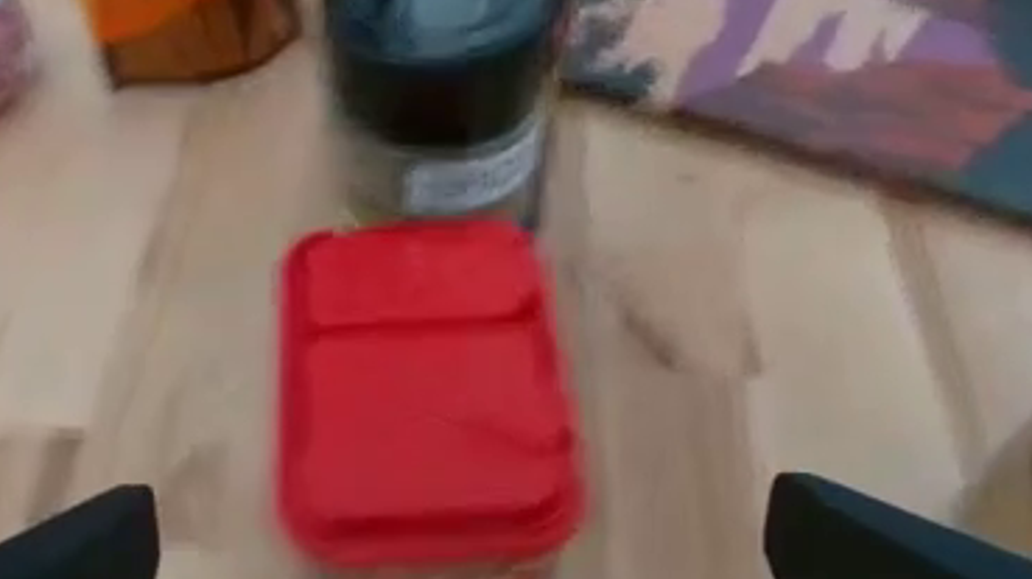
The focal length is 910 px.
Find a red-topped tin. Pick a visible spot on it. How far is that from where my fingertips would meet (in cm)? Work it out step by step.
Where the fingertips would meet: at (469, 528), depth ≈ 11.0 cm
Red-topped tin: at (429, 485), depth ≈ 13.3 cm
Forward = object depth - fingertip depth = 13.3 - 11.0 = 2.3 cm
Right of the fingertips ≈ -0.4 cm
Down from the fingertips ≈ -0.2 cm
Total distance = sqrt(forward^2 + right^2 + down^2) = sqrt(2.3^2 + (-0.4)^2 + (-0.2)^2) = 2.3 cm
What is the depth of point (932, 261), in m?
0.262
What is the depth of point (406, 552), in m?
0.131
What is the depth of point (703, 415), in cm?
23.5
